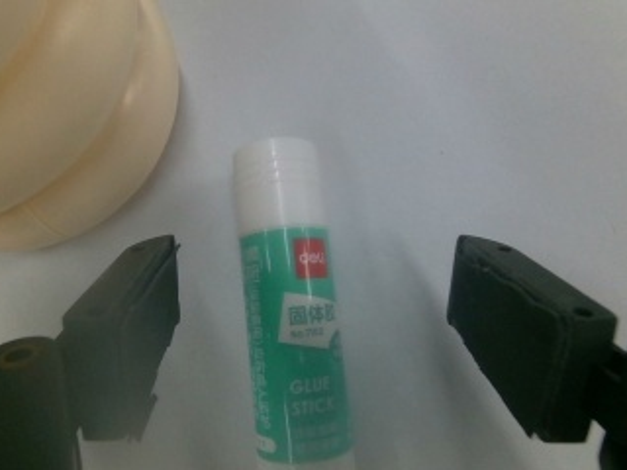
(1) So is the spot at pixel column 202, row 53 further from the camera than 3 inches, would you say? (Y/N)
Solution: Y
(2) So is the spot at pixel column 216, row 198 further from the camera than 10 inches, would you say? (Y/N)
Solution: N
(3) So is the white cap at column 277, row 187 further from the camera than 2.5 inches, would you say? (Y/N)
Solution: Y
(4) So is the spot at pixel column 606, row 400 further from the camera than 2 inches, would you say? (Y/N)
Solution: Y
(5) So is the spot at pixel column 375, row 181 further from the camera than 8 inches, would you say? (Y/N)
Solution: N
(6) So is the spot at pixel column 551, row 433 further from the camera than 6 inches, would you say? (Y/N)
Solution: N
